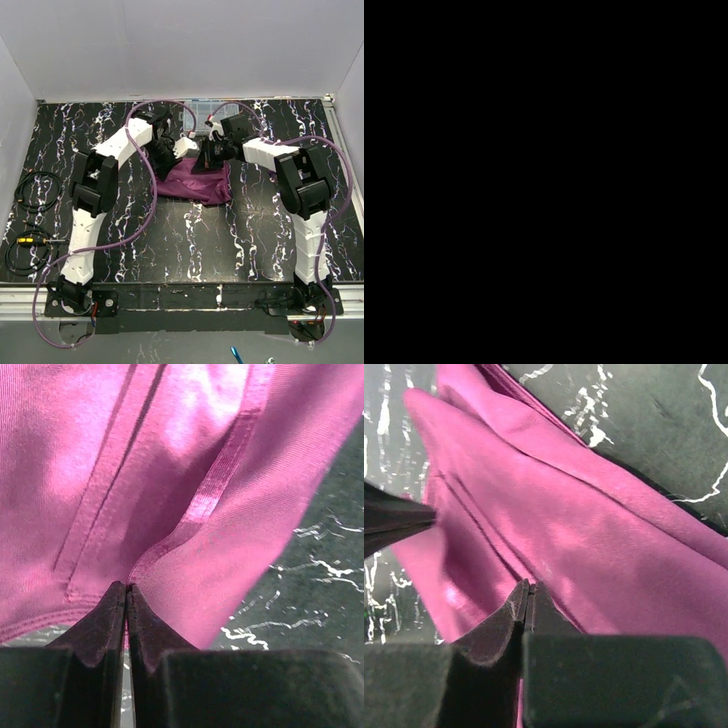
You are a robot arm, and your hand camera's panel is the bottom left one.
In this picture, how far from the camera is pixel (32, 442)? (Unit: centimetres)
Approx. 11.0 centimetres.
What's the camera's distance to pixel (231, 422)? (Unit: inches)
Approx. 5.2 inches.
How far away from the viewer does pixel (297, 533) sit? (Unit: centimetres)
Approx. 18.3 centimetres.
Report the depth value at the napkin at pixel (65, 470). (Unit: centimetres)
Approx. 11.9 centimetres.
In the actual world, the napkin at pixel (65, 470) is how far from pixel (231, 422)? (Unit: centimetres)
Approx. 6.7 centimetres.
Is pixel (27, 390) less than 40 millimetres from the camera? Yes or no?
No.
